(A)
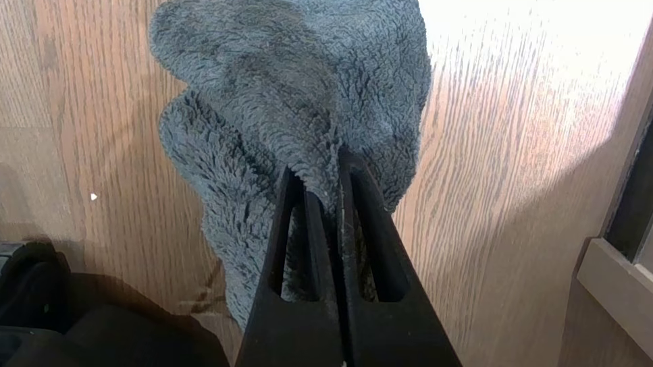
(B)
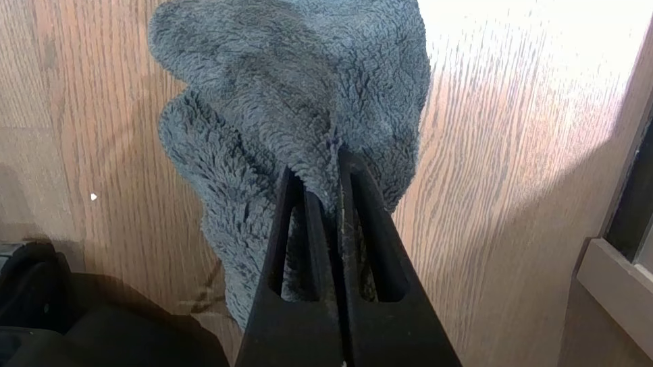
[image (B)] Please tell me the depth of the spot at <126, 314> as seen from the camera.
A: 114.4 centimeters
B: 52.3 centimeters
B
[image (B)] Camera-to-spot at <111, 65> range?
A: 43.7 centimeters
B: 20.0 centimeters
A
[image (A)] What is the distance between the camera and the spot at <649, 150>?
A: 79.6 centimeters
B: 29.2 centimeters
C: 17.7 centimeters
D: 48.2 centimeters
D
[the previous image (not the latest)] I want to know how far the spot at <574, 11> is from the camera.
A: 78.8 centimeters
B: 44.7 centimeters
B
